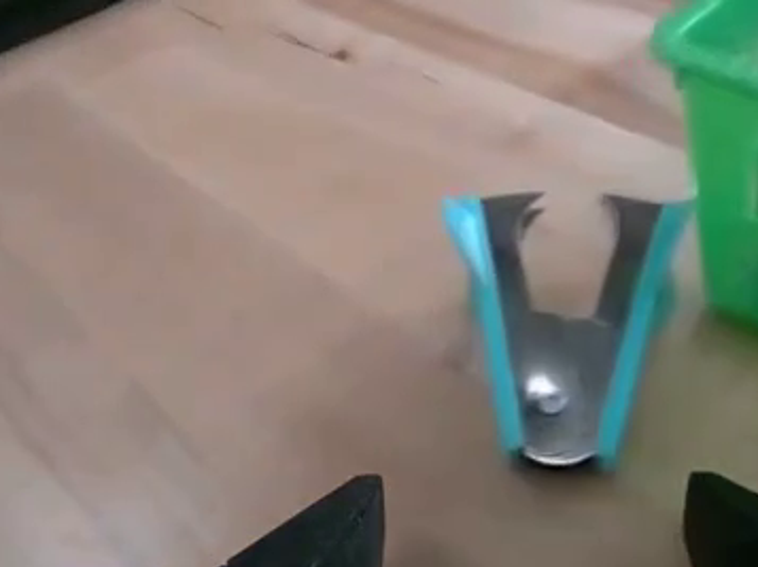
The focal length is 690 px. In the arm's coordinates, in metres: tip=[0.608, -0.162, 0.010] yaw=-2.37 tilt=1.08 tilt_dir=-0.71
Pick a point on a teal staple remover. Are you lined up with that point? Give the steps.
Teal staple remover: at (555, 321)
Going straight down, the gripper lands at: (552, 531)
Error right in the picture ≈ 0.004 m
Error up in the picture ≈ 0.046 m
Picture right, in the arm's axes = (cos(yaw), sin(yaw)) = (cos(-2.37), sin(-2.37)) = (-0.717, -0.697)
Picture up, in the arm's axes = (-sin(yaw), cos(yaw)) = (0.697, -0.717)
Move = error right × picture right + error up × picture up = 0.004 × (-0.717, -0.697) + 0.046 × (0.697, -0.717) = (0.029, -0.036) m
Goal = tip + move = (0.608, -0.162) + (0.029, -0.036) = (0.637, -0.198) m
Distance to move = √(0.029² + (-0.036)²) = 0.046 m
Lined up (within 0.02 m)? 0.046 ≥ 0.02, so no
